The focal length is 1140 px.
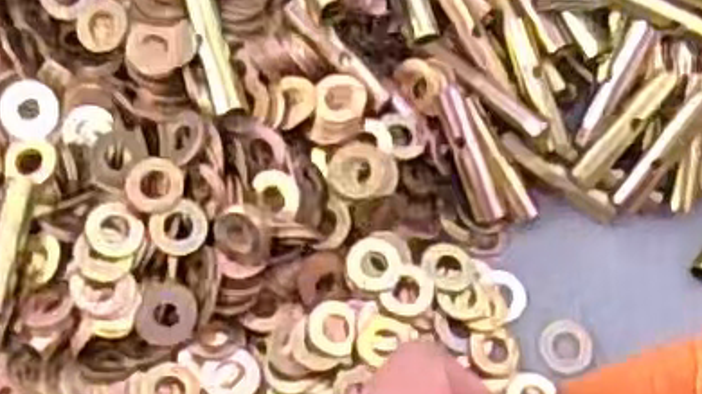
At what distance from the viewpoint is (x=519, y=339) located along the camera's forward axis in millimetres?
344

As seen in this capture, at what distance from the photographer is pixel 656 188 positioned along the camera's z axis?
0.356 m

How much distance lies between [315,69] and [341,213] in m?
0.045

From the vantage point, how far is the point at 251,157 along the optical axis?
341mm

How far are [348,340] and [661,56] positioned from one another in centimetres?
13.5

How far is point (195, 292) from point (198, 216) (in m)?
0.022

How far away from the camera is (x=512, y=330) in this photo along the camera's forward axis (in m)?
0.344

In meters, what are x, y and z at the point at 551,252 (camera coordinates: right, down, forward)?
(0.063, 0.017, 0.357)

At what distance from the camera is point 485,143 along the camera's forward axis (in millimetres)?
354

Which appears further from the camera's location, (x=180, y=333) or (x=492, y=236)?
(x=492, y=236)

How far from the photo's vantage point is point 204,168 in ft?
1.081

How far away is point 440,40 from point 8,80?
0.442 feet

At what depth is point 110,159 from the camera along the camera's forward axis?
1.116ft

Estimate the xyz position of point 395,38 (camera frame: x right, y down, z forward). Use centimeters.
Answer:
(1.4, -5.1, 36.3)

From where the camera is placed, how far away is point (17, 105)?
0.348 metres

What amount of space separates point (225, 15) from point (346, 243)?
0.080 metres

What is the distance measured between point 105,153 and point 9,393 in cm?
7.4

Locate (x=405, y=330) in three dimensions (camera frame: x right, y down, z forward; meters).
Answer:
(0.016, 0.039, 0.335)

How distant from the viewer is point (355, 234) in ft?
1.120
